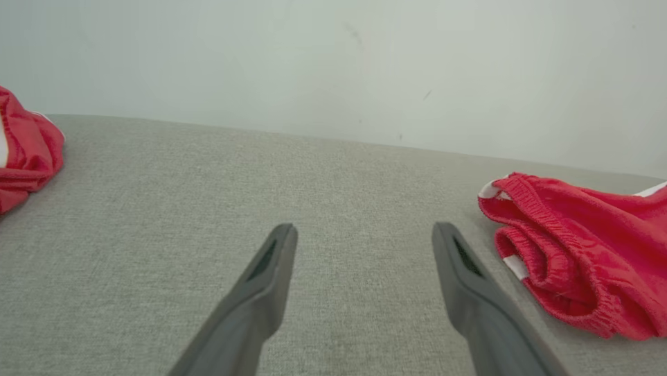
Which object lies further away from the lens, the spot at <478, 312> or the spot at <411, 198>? The spot at <411, 198>
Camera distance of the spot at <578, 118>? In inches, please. 26.8 inches
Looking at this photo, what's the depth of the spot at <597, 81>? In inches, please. 25.0 inches
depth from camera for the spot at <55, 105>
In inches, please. 22.8 inches
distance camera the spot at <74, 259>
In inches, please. 7.5 inches
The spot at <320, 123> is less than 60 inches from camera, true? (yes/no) Yes
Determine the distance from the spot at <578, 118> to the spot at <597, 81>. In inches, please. 3.2 inches
